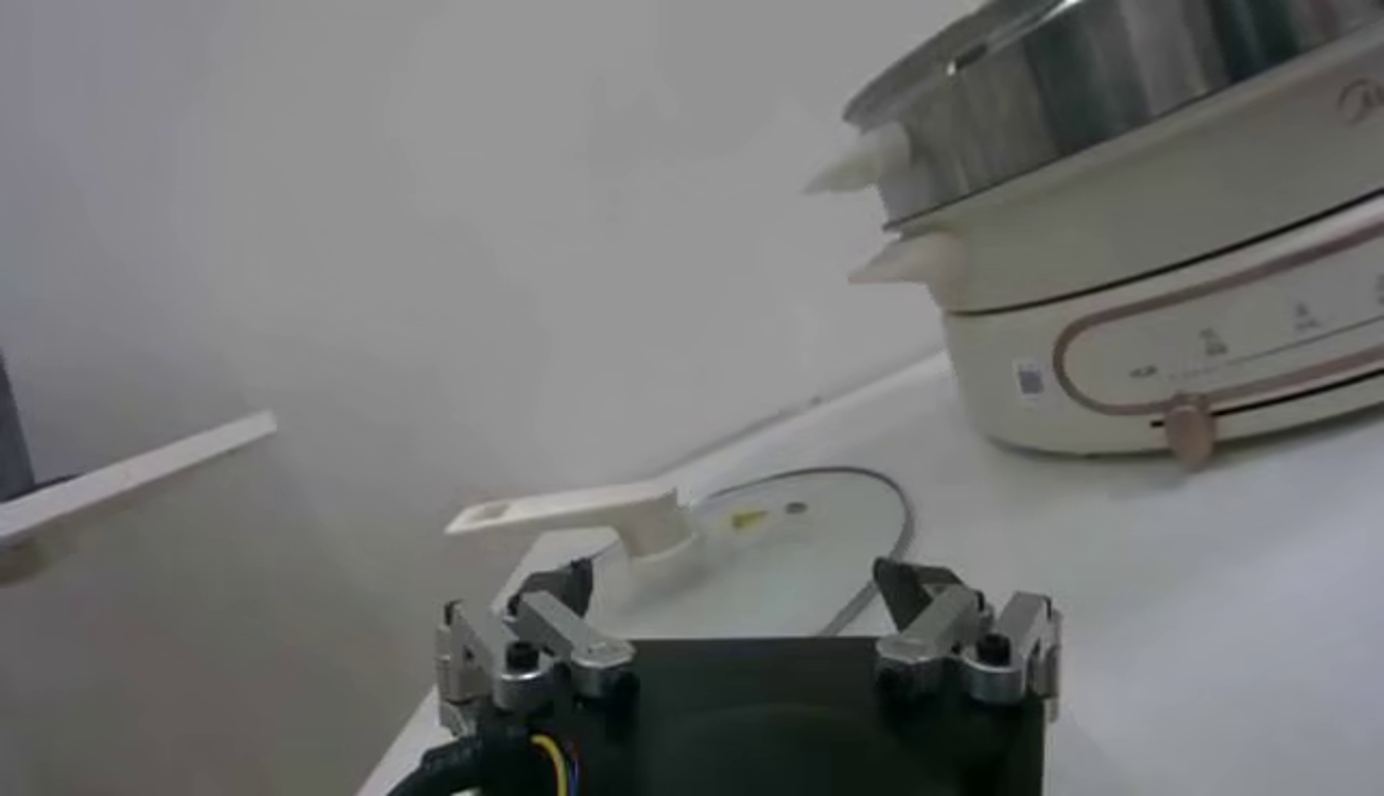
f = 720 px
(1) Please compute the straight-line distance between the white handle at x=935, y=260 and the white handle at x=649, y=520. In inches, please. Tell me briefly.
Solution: Straight line: 8.6 in.
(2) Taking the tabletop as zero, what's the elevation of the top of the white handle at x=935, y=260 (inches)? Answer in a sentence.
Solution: Its top is 5.3 in up.
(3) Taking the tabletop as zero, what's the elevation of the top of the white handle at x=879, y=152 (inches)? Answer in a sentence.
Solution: It reaches 7.7 in.
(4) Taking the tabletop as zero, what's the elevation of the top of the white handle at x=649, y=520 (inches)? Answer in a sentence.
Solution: It reaches 3.3 in.
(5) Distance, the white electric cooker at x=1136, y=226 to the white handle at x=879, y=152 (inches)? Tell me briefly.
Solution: Just about 5.2 in.
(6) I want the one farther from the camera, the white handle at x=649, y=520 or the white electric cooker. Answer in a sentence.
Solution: My answer is the white handle.
